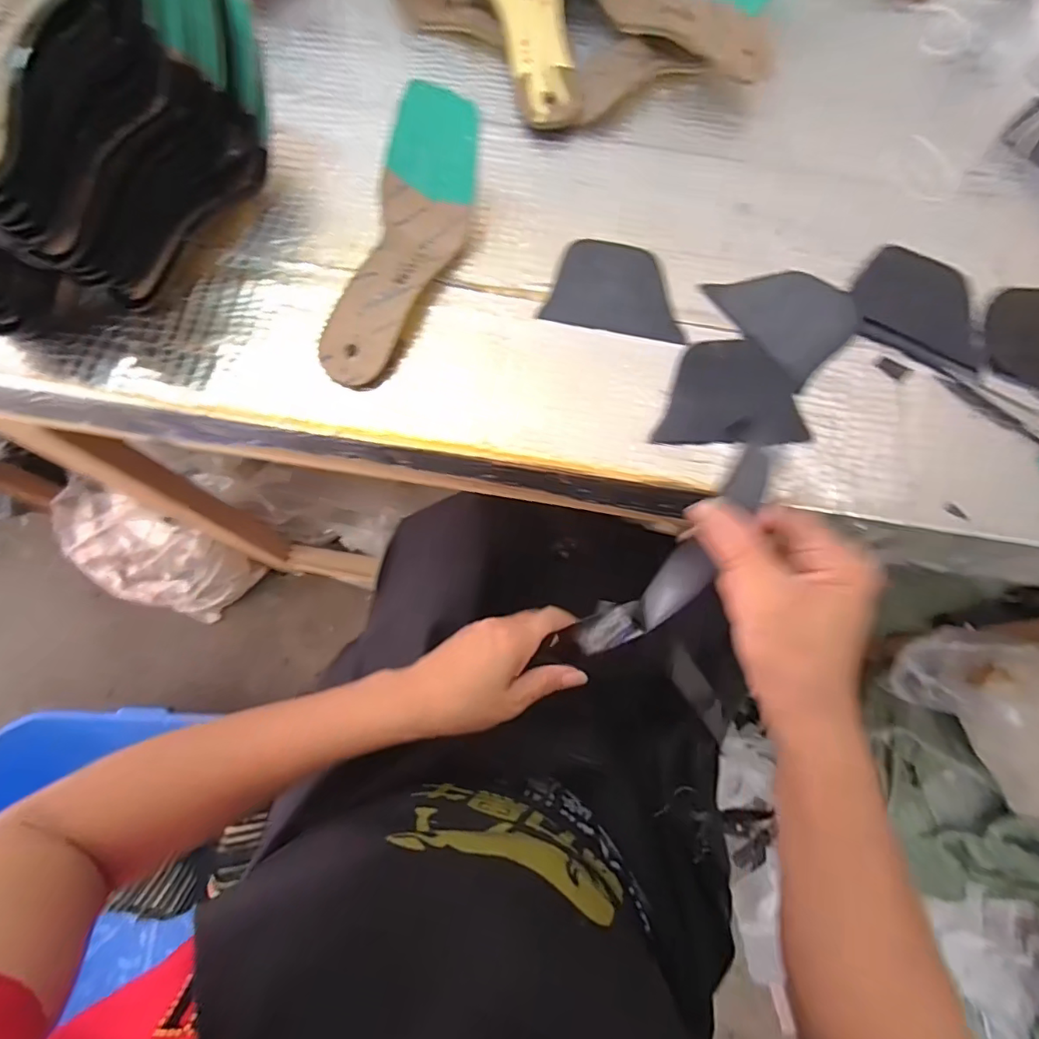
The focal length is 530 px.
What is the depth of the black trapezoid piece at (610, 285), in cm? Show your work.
Edge pixels: (536, 314), (685, 341)
Actual size ≈ 12.5 cm
Apparent size = √((685 − 536)² + (341 − 314)²) = 151 px
Distance = focal length × actual size / apparent size = 530 × 12.5 / 151 = 43.9 cm
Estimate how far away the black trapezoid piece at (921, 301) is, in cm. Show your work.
Edge pixels: (882, 248), (975, 372)
Actual size ≈ 12.7 cm
Apparent size = √((975 − 882)² + (372 − 248)²) = 155 px
Distance = focal length × actual size / apparent size = 530 × 12.7 / 155 = 43.4 cm
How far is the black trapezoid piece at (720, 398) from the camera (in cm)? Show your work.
Edge pixels: (650, 436), (810, 434)
Actual size ≈ 12.3 cm
Apparent size = √((810 − 650)² + (436 − 434)²) = 160 px
Distance = focal length × actual size / apparent size = 530 × 12.3 / 160 = 40.7 cm
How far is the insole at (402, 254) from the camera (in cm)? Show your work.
Edge pixels: (457, 93), (357, 389)
Actual size ≈ 23.5 cm
Apparent size = √((457 − 357)² + (389 − 93)²) = 312 px
Distance = focal length × actual size / apparent size = 530 × 23.5 / 312 = 39.9 cm
